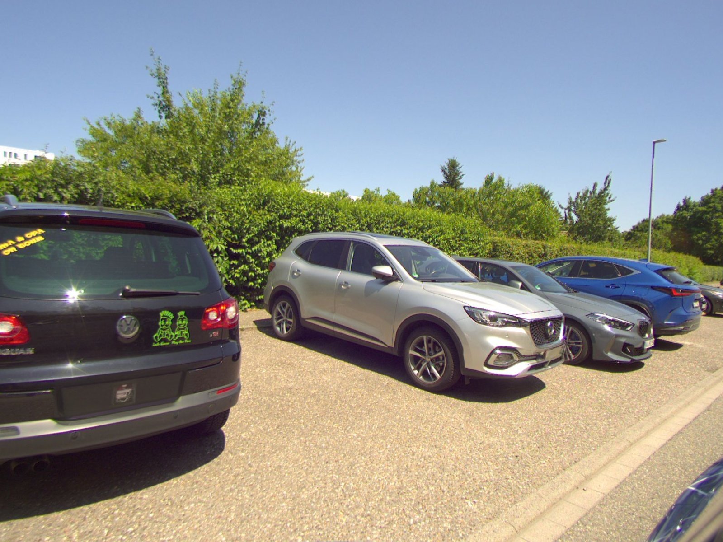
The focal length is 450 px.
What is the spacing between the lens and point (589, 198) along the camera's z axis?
29794 millimetres

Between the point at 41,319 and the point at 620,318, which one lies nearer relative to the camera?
the point at 41,319

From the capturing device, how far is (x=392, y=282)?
17.7ft

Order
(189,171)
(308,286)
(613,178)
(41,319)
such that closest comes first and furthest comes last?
(41,319), (308,286), (189,171), (613,178)

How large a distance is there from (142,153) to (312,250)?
532cm

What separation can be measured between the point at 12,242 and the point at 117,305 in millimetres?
606

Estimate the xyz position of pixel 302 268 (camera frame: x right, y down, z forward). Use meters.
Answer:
(-0.87, -0.03, 6.56)

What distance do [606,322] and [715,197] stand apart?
82.6 metres

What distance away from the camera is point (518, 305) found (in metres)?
4.68

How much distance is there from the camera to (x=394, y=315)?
17.3 feet

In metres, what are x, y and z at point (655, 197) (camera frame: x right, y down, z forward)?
(16.78, -4.07, 26.39)

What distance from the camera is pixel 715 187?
242ft

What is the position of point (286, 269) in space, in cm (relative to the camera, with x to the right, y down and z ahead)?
(-115, -2, 682)

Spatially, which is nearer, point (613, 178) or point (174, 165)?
point (174, 165)

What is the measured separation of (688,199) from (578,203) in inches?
2391

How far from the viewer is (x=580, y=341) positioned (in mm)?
6674

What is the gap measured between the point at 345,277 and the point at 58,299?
13.3 ft

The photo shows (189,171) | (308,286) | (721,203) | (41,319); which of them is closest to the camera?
(41,319)

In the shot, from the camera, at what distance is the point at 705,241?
70.7 meters

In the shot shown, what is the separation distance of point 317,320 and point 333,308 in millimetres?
368

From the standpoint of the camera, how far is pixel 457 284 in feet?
17.0

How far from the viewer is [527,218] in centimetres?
2023

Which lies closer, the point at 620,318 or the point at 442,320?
the point at 442,320
